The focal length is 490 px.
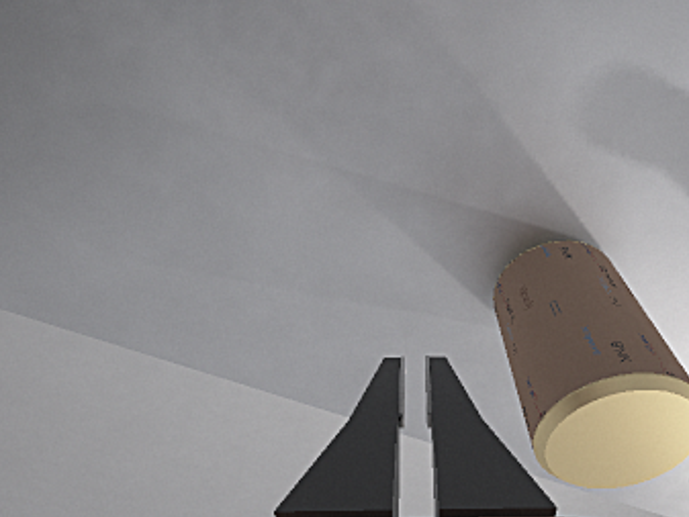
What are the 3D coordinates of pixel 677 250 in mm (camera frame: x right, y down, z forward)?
(194, -5, 258)

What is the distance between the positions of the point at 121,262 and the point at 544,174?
0.785 feet

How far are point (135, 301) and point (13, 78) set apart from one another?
0.128m

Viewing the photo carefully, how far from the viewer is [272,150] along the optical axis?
0.821ft

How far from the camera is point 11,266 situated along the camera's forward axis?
304 millimetres

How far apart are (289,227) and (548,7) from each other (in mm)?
166

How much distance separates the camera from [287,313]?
307mm

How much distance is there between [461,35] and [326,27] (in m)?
0.059

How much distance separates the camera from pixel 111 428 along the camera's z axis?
177.3cm

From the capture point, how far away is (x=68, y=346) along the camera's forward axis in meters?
1.572

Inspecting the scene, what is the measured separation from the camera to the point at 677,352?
29.9 centimetres

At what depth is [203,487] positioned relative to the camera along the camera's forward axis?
1.941 m

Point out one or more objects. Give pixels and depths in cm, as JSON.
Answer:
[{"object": "can", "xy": [593, 370], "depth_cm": 18.1}]

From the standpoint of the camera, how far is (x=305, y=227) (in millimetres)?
273

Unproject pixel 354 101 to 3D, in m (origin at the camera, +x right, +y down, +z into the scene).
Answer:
(0.006, -0.074, 0.233)
